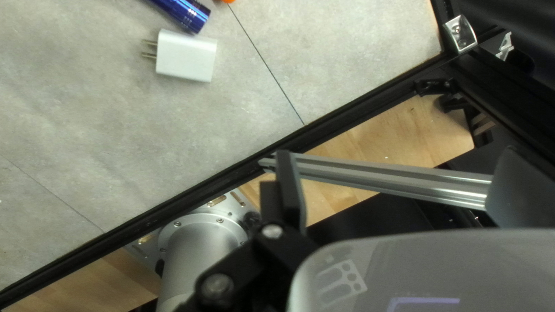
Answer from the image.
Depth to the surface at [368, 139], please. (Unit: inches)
16.8 inches

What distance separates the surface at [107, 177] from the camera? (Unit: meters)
0.418 meters

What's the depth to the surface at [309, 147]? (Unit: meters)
0.400 meters

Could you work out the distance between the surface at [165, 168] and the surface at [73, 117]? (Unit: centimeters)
11.1 centimeters

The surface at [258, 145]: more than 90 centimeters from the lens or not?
No

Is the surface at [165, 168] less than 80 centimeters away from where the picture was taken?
Yes

